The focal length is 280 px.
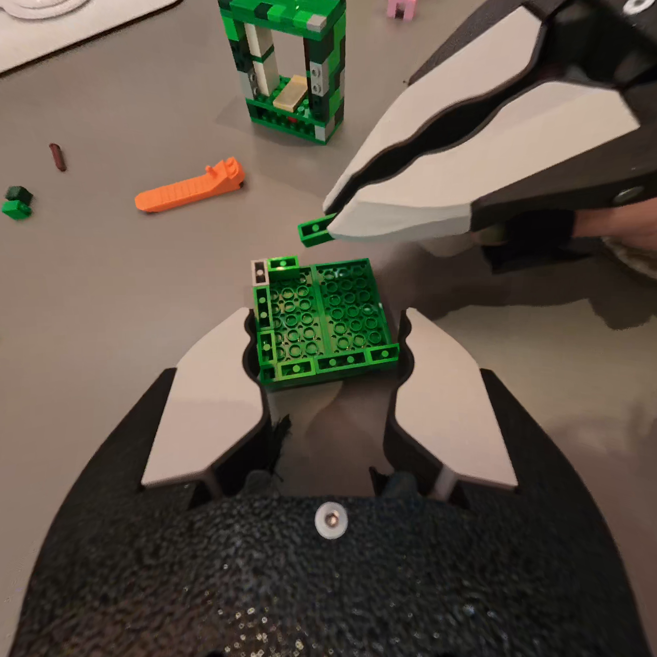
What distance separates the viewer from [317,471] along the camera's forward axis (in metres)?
0.131

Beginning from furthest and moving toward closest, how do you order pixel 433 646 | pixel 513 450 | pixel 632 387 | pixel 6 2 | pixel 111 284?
pixel 6 2 > pixel 111 284 > pixel 632 387 > pixel 513 450 > pixel 433 646

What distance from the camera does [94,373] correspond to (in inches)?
5.88

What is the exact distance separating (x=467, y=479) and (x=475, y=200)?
0.078 metres

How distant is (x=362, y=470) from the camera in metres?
0.131

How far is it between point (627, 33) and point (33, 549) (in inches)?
11.12

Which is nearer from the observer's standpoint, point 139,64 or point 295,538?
point 295,538

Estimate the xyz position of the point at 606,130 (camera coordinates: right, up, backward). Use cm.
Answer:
(7.4, 5.2, -7.3)

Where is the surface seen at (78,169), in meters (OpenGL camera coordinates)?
(-0.182, 0.116, -0.200)

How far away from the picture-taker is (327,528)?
0.170 feet

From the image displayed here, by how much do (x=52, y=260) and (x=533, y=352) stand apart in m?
0.291

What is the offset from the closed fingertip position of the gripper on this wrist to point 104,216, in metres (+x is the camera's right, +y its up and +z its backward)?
(-0.151, 0.066, -0.041)

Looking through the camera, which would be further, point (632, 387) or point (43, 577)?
point (632, 387)

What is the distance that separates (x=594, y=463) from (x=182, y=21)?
1.508ft

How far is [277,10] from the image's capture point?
0.147 meters

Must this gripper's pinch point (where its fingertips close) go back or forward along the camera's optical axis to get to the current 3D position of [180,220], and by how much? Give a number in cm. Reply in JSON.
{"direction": "forward", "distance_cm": 3.9}

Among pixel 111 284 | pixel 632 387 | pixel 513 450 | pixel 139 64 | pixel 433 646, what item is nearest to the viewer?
pixel 433 646

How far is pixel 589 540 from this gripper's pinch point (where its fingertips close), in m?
0.115

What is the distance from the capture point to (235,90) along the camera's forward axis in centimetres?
22.6

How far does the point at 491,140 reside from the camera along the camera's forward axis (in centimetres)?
8.6

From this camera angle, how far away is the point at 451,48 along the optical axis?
0.334ft

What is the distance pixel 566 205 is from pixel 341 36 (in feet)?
0.561

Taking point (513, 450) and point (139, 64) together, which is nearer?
point (513, 450)

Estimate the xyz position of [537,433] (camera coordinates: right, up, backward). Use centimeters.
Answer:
(5.2, -2.6, -6.9)

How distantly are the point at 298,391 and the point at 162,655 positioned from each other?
10.9 centimetres

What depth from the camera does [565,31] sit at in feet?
0.287

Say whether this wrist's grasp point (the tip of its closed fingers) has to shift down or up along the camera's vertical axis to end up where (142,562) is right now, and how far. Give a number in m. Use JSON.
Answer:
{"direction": "down", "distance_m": 0.047}
